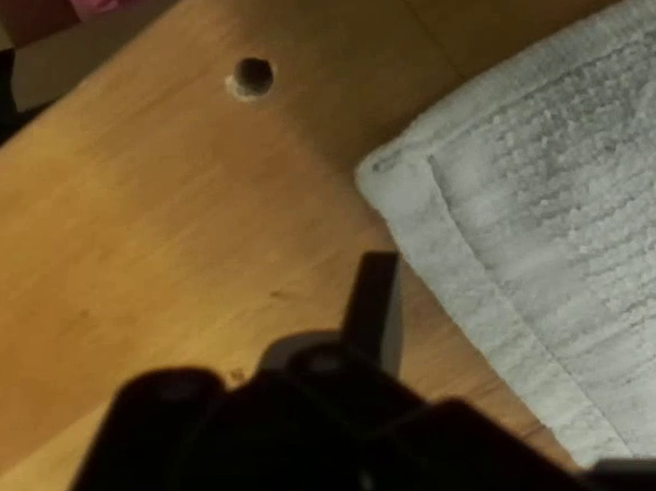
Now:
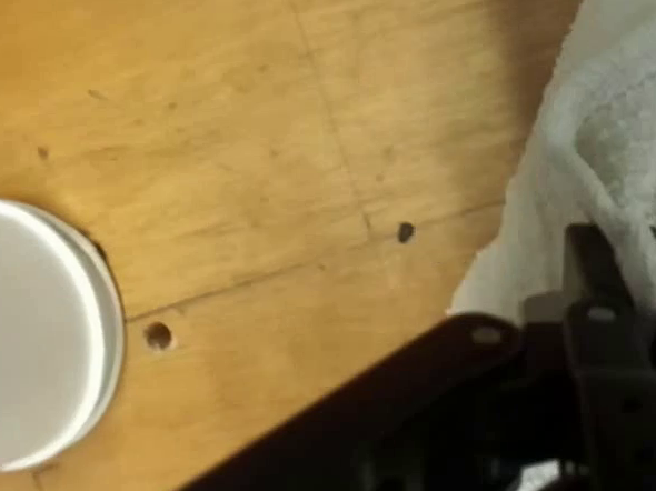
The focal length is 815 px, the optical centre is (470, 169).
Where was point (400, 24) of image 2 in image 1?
[645, 111]
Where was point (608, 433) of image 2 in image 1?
on the gripper
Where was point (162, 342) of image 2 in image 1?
out of view
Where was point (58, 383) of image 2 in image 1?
out of view
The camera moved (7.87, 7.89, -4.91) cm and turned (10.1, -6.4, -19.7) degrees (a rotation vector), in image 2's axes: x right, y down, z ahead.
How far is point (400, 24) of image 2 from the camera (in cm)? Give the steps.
In image 1: (645, 111)
Lens distortion: small
Corrected for the turn = (645, 111) rotated by (-10.1, 6.4, 19.7) degrees = (728, 334)
Shift in x = 728 - 400 = 328 px
Pixels from centre = 728 - 470 = 258 px
Depth = (focal length * move right - pixels from centre * move ahead) / shift = (815 * 7.87 - 258 * (-4.91)) / 328 = (6414.05 - (-1266.78)) / 328 = 7680.83 / 328 = 23.4 cm
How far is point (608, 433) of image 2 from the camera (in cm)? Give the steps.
In image 1: it moves with the camera, so can't triangulate
Depth: about 9.2 cm
